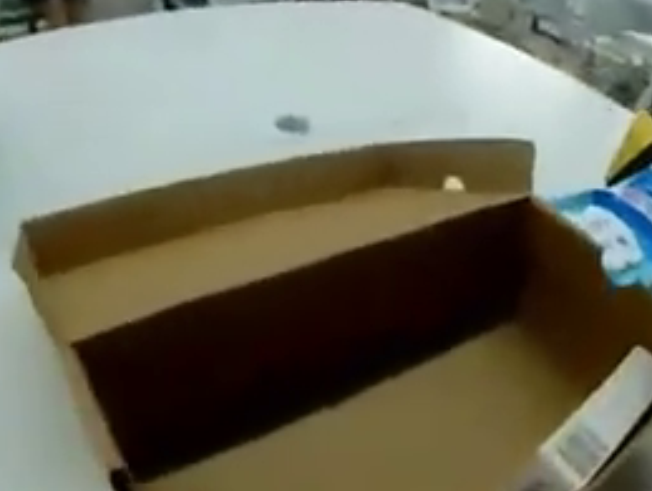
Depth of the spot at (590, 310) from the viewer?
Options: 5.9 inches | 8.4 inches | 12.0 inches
12.0 inches
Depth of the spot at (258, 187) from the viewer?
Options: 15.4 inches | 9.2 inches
15.4 inches
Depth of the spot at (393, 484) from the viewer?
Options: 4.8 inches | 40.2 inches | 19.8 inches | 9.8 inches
9.8 inches
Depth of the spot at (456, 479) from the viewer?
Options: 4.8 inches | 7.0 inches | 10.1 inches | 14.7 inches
10.1 inches
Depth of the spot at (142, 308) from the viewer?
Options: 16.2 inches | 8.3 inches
8.3 inches
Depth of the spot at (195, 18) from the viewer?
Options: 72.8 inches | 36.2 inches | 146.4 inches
36.2 inches
